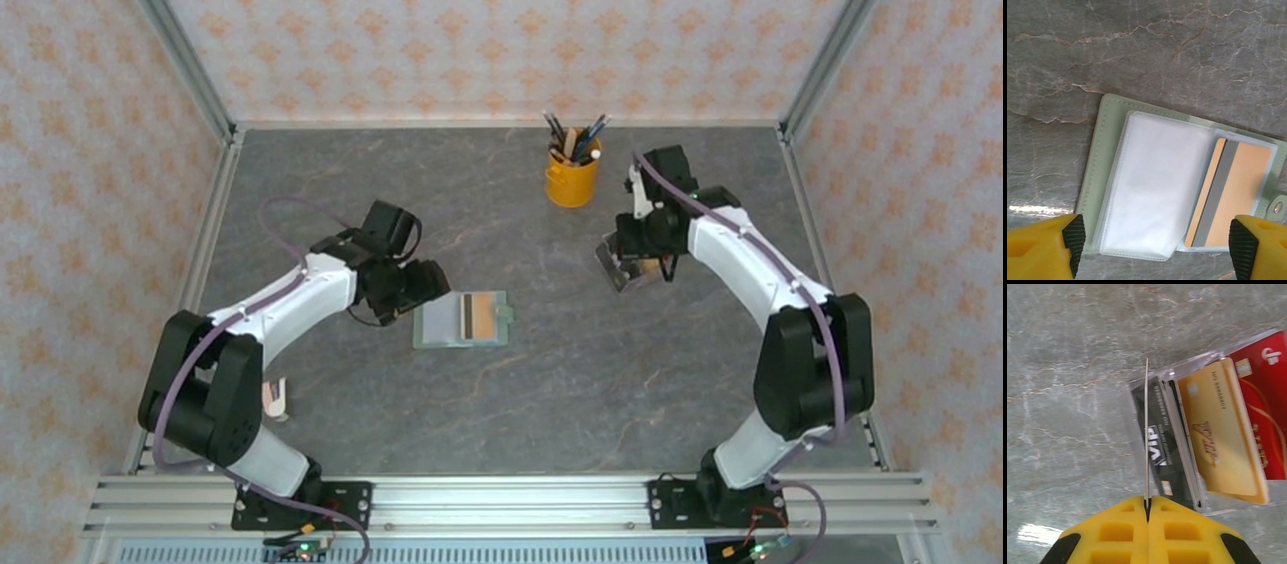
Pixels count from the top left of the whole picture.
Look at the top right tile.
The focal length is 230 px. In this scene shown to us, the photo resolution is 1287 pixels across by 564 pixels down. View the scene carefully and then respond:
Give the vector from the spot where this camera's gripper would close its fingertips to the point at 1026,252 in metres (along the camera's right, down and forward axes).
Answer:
(-0.040, -0.002, -0.026)

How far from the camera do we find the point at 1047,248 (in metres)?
0.067

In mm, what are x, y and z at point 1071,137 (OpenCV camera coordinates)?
(-44, -2, 135)

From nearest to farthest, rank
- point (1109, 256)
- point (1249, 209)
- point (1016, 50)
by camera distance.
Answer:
1. point (1016, 50)
2. point (1109, 256)
3. point (1249, 209)

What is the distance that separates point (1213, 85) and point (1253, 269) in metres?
0.117

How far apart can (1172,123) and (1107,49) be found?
0.060m

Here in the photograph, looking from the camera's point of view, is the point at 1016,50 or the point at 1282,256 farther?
the point at 1016,50

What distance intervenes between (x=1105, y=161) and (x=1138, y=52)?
0.069m

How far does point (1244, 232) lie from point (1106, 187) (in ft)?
0.303

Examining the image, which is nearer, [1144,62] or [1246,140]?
[1144,62]

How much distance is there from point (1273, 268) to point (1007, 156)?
0.131 metres

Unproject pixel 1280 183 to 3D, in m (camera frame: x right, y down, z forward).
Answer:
(0.122, 0.040, 0.204)

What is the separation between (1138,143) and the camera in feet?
0.482

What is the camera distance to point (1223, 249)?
0.628 ft

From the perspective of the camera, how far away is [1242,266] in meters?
0.082

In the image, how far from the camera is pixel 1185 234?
6.67 inches

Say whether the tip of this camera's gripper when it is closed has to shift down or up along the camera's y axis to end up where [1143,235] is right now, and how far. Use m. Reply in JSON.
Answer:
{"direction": "down", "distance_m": 0.033}

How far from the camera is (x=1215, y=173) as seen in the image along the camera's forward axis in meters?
0.166

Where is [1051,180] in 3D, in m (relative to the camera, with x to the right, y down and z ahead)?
(-0.057, 0.024, 0.137)

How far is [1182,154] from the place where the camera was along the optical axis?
0.510ft

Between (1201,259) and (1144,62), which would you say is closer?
(1144,62)

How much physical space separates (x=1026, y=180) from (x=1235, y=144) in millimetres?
137

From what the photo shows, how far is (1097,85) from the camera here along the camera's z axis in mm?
133

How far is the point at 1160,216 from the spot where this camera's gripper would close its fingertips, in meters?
0.069

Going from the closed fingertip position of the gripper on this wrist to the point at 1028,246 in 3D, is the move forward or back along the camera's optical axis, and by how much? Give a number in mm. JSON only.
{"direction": "back", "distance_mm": 20}

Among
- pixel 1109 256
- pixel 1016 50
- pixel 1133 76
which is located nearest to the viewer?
pixel 1016 50

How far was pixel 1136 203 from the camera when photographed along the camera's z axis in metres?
0.153
